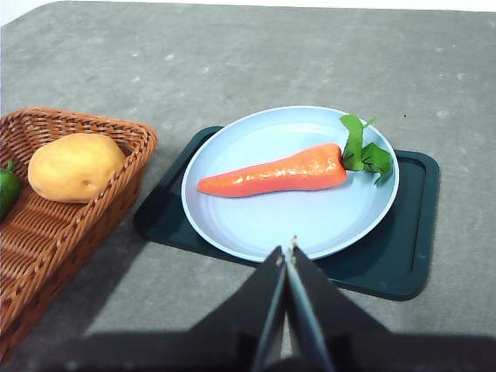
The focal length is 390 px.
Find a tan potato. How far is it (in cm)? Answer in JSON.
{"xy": [74, 168], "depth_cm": 34.9}
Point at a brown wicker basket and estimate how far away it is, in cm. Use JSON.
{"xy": [35, 235], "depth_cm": 37.3}
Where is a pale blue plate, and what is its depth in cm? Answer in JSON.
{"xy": [263, 225], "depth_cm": 35.4}
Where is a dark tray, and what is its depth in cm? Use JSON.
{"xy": [411, 260], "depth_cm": 31.7}
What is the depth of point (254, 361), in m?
0.073
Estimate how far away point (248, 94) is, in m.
0.529
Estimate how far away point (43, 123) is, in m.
0.426
